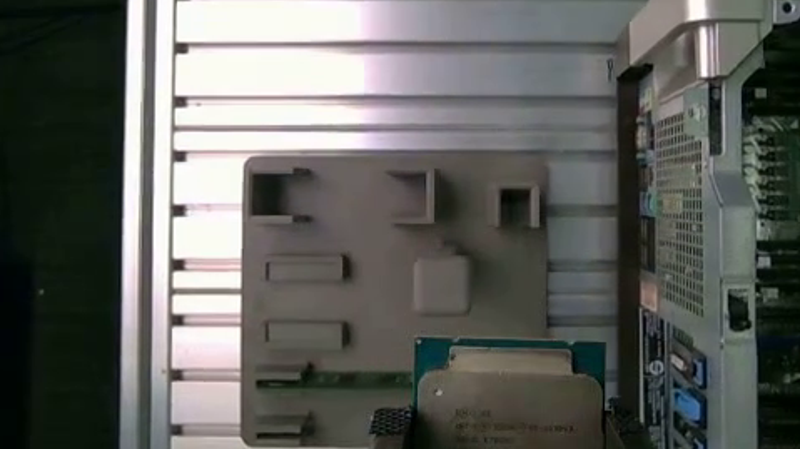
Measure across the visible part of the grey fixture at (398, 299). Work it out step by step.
Physical size ≈ 21.7 cm
Endpoints: (243, 299), (545, 299)
Size in pixels = 545 - 243 = 302 px
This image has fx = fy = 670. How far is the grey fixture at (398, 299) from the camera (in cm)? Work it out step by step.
Distance = focal length × physical size / size in pixels = 670 × 21.7 / 302 = 48.1 cm
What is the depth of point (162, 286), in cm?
48.2
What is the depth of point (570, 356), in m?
0.16
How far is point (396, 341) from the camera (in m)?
0.47
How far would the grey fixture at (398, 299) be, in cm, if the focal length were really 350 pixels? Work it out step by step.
Distance = focal length × physical size / size in pixels = 350 × 21.7 / 302 = 25.1 cm
